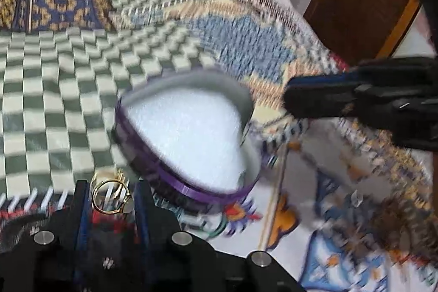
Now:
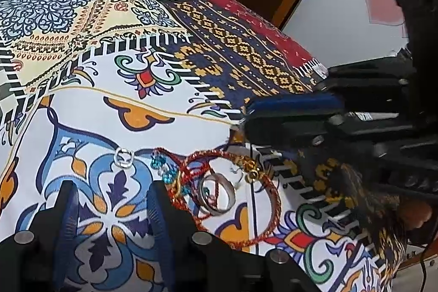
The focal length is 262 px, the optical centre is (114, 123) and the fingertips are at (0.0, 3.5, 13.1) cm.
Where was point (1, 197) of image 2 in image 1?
[279, 225]
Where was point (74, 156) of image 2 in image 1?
[334, 193]
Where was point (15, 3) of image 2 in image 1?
[223, 39]
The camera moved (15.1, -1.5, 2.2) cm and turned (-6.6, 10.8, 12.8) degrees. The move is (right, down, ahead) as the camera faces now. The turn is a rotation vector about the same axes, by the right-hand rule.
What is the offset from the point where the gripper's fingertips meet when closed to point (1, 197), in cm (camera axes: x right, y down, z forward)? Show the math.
Same point in image 1: (279, 225)
Lens distortion: too large to triangulate
Depth by eye ≈ 13.4 cm
Right of the camera ≈ -6.4 cm
Down from the camera ≈ 4.2 cm
Offset = (right, down, depth) − fingertips = (-6.4, 4.2, 13.4) − (0.0, 3.5, 13.1) = (-6.4, 0.7, 0.3) cm
Would closing now pinch that exact spot? no
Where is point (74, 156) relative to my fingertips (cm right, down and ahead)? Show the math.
Same point in image 1: (334, 193)
Lens distortion: too large to triangulate
Depth by eye ≈ 13.5 cm
Right of the camera = (x − centre x) × depth / focal length = (74 − 114) × 13.5 / 262 = -2.1 cm
Down from the camera = (y − centre y) × depth / focal length = (156 − 123) × 13.5 / 262 = 1.7 cm
Offset = (right, down, depth) − fingertips = (-2.1, 1.7, 13.5) − (0.0, 3.5, 13.1) = (-2.1, -1.8, 0.4) cm
Would closing now pinch that exact spot? maybe
